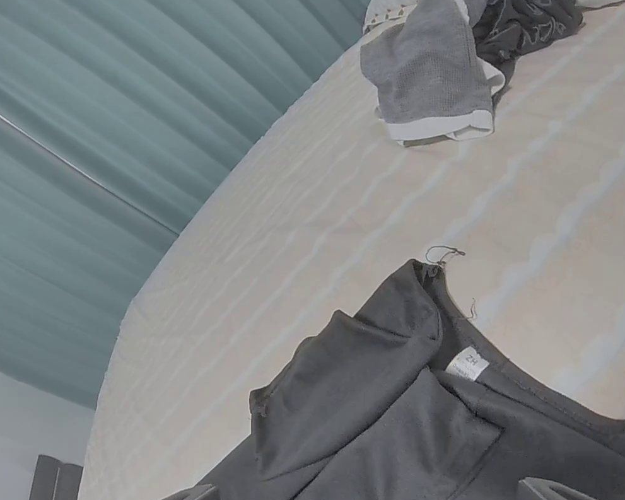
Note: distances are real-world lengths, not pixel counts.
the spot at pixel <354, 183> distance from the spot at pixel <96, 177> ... 154 centimetres.
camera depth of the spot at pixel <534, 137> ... 26 centimetres.
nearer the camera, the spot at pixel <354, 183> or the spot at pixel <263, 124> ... The spot at pixel <354, 183>.
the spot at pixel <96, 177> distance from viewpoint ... 148 centimetres.
